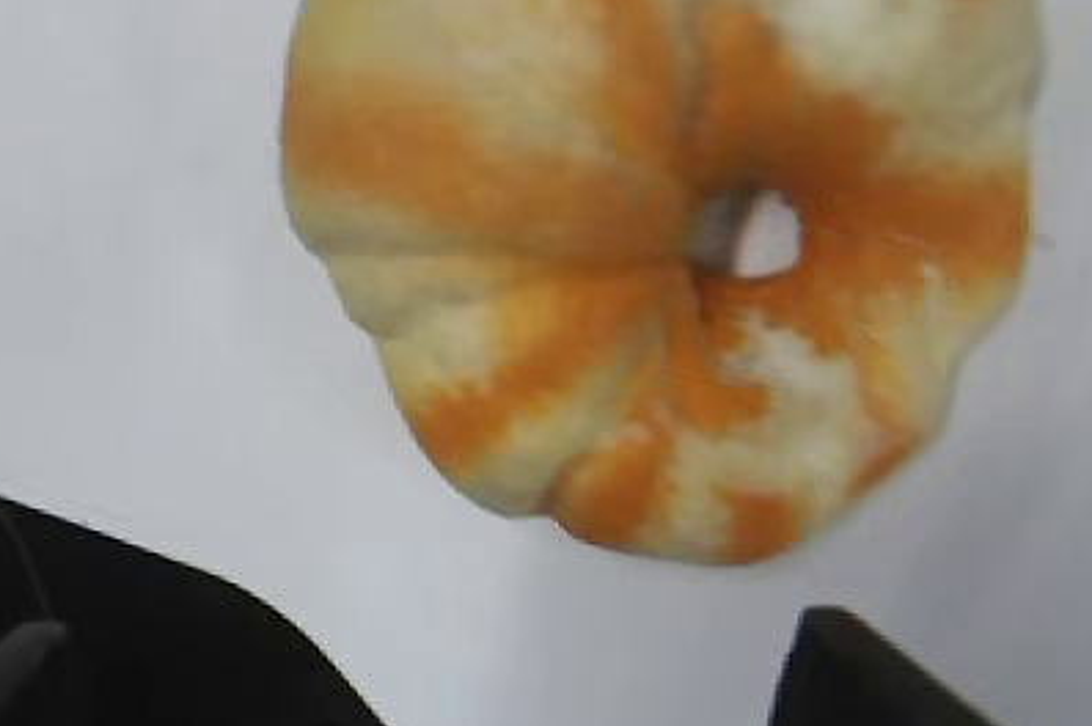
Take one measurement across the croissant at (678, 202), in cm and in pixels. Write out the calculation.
Actual size ≈ 9.6 cm
Edges: (287, 202), (1032, 202)
Size in the image = 1032 − 287 = 745 px
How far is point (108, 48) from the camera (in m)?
0.21
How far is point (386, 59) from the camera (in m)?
0.16
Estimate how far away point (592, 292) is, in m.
0.16
